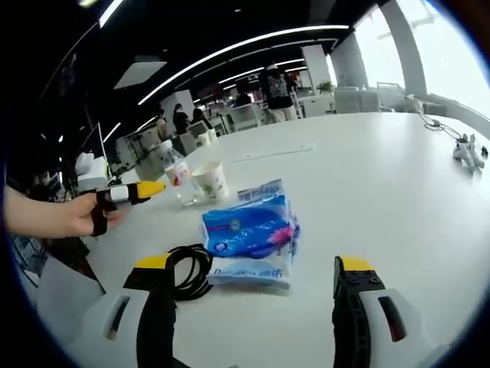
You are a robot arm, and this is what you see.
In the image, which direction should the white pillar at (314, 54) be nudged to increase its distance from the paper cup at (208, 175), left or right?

right

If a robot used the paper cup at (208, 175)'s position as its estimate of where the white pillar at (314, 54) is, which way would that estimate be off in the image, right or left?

left

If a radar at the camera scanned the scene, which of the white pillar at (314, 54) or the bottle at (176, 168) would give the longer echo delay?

the white pillar

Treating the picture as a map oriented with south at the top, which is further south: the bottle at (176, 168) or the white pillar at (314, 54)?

the white pillar

